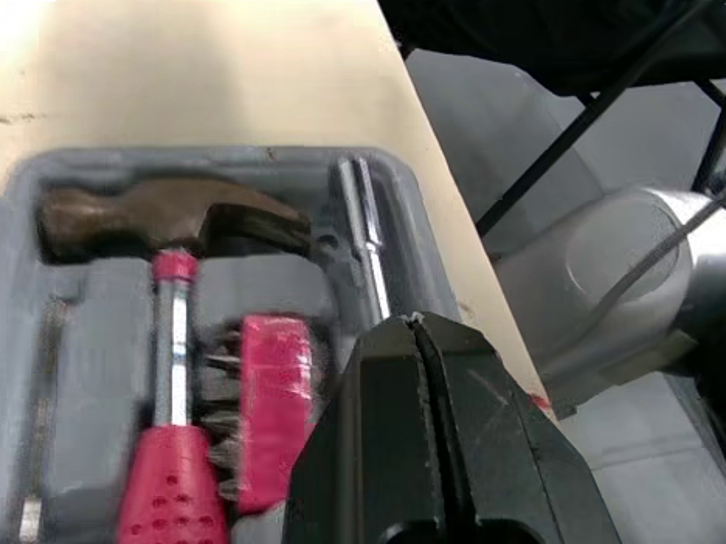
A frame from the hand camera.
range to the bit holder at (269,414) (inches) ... 5.1
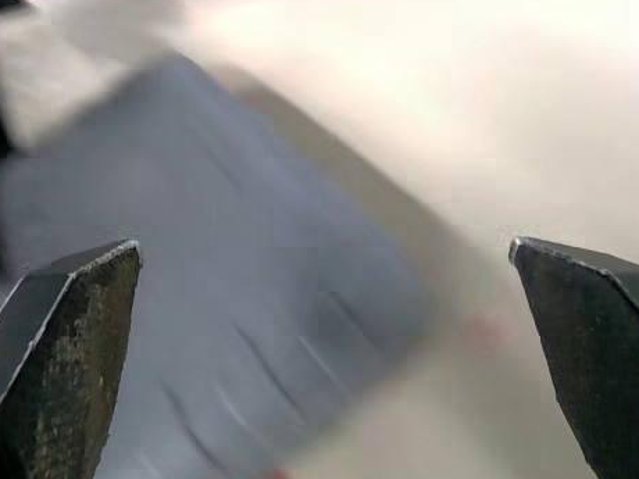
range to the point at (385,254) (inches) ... 7.2
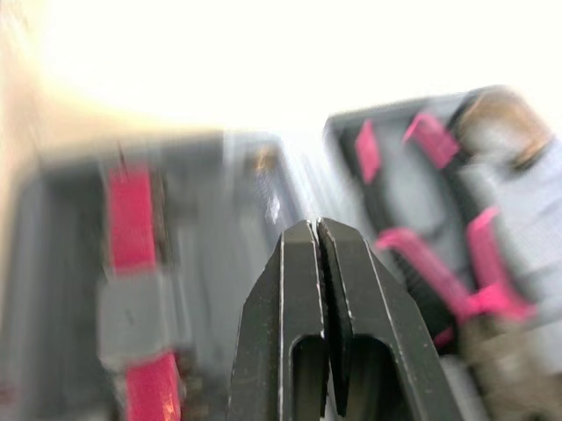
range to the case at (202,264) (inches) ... 5.4
